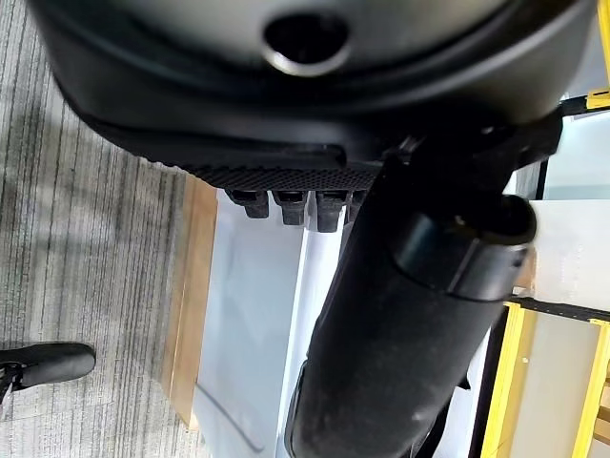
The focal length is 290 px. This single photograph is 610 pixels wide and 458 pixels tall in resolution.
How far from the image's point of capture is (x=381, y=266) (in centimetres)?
6.2

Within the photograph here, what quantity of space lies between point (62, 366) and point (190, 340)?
0.651ft

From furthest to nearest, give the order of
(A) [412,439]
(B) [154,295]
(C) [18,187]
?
(B) [154,295]
(C) [18,187]
(A) [412,439]

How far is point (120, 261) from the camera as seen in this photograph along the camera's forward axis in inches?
20.53

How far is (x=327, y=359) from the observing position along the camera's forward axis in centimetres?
7.5

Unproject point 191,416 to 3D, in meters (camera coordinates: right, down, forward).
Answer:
(-0.208, 0.286, 0.473)

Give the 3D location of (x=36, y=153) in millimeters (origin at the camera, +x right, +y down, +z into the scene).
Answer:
(-428, -134, 435)

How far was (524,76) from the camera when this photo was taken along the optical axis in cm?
4.6

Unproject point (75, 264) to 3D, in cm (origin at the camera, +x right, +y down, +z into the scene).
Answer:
(-40.5, 3.9, 48.2)

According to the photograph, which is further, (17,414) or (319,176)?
(17,414)

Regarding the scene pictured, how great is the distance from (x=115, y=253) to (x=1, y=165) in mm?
195

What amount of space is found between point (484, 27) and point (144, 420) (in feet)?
2.508

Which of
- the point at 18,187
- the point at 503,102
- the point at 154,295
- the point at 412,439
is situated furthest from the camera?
the point at 154,295

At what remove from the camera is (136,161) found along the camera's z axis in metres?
0.516

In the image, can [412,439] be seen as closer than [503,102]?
No

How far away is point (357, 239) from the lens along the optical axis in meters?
0.067

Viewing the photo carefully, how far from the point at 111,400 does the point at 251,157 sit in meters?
0.682

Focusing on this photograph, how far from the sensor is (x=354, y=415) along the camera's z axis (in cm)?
7.4

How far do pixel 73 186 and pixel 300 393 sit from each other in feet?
1.842

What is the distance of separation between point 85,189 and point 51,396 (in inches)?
13.94

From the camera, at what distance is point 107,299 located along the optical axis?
51.6 centimetres

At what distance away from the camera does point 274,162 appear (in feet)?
0.219

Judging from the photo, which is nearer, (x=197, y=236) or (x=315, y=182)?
(x=315, y=182)
